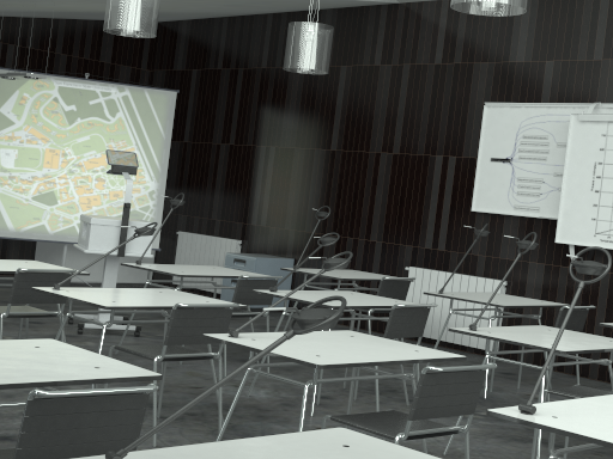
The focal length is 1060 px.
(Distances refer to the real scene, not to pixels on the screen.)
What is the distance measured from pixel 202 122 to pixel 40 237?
239 centimetres

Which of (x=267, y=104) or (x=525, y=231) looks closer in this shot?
(x=525, y=231)

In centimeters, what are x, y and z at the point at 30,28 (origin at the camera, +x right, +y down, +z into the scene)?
(-317, -231, 1207)

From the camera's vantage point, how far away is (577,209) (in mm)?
8621

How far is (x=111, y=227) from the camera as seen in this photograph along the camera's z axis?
838 centimetres

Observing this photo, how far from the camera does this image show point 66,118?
37.3 ft

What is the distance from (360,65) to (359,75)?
0.11 m

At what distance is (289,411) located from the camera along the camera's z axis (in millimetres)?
6241

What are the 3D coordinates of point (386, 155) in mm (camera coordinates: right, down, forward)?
(781, -725, 10407)

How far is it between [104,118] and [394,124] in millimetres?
3279

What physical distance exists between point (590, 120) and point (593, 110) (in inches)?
10.3

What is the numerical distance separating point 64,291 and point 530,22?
5.48 meters

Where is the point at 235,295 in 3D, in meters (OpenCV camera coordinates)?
(-0.48, 0.44, 7.12)

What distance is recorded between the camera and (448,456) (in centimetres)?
555

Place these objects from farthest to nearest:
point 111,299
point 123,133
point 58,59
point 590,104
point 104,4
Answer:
point 58,59, point 123,133, point 104,4, point 590,104, point 111,299

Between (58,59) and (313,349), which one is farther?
(58,59)

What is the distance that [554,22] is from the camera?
9157 millimetres

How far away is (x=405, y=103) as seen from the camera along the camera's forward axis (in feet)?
33.7

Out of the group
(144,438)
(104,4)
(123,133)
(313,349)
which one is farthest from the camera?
(123,133)

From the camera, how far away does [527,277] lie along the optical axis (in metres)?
9.19

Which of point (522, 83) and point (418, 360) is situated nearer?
point (418, 360)

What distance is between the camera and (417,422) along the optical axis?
429 cm

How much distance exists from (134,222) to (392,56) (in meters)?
3.42
